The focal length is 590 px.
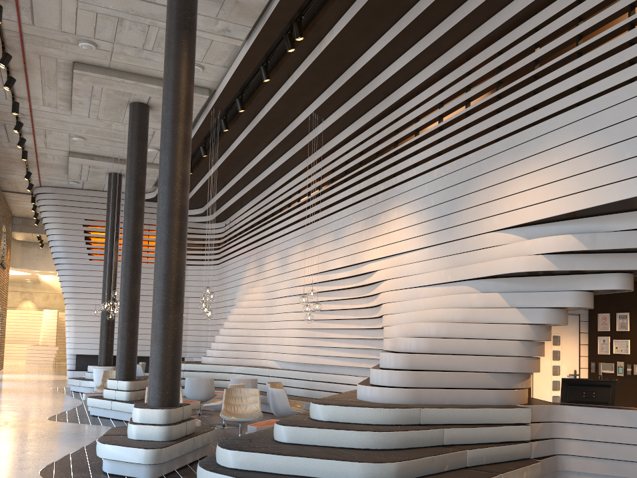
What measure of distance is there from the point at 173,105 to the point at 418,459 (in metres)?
4.98

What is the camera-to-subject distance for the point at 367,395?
243 inches

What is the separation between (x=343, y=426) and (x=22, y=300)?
3623 centimetres

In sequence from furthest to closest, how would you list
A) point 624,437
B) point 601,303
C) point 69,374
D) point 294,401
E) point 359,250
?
point 69,374 → point 294,401 → point 359,250 → point 601,303 → point 624,437

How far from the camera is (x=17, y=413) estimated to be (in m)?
10.8

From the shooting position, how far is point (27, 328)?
112 ft

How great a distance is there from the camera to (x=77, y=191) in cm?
1885

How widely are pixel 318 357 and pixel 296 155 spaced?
4230mm

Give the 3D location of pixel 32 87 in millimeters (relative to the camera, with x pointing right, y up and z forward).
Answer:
(-5382, 2831, 11402)

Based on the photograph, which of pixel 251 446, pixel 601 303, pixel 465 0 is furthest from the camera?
pixel 601 303

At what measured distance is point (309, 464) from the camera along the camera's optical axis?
4.81 m

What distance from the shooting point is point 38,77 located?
1097 centimetres

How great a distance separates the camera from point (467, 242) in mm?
7338

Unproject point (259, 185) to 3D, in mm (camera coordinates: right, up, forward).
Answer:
(-1489, 1329, 14977)

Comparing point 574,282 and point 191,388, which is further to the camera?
point 191,388

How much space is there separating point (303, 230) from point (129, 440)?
673 centimetres

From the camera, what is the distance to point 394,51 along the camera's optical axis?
28.0 ft

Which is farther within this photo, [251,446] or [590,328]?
[590,328]

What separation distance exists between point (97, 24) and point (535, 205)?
6857 mm

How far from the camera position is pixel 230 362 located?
1416 centimetres

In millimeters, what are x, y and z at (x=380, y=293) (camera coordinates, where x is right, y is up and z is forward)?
(1004, -880, 9485)

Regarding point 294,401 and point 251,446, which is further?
point 294,401

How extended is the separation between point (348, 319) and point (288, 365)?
2301mm
